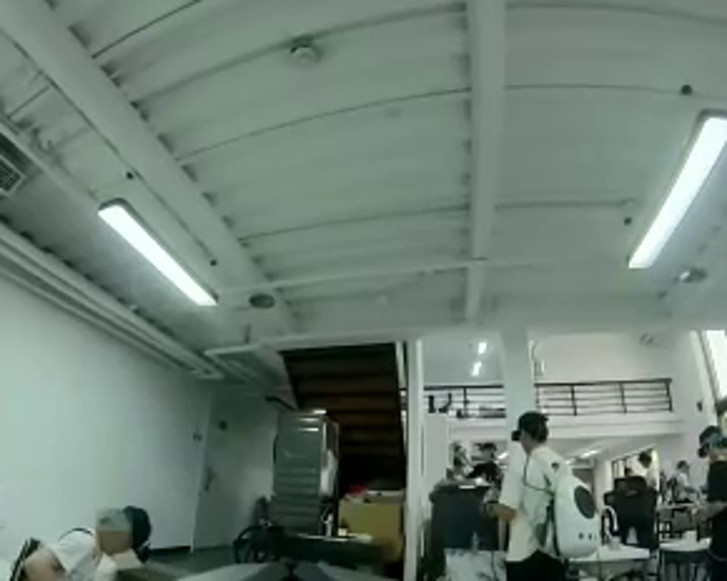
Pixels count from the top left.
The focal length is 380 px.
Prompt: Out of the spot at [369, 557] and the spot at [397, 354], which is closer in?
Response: The spot at [369, 557] is nearer the lens.

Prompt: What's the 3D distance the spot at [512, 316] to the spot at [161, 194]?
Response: It's about 2.84 m.

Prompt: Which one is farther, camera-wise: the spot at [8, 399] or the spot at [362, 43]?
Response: It's the spot at [8, 399].

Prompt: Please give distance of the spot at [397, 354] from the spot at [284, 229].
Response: The distance is about 1.93 m.

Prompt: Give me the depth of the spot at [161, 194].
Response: The spot at [161, 194] sits about 2.03 m away.

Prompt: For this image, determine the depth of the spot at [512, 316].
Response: It's about 3.26 m away.

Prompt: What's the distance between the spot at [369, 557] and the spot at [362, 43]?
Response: Close to 2.88 m.

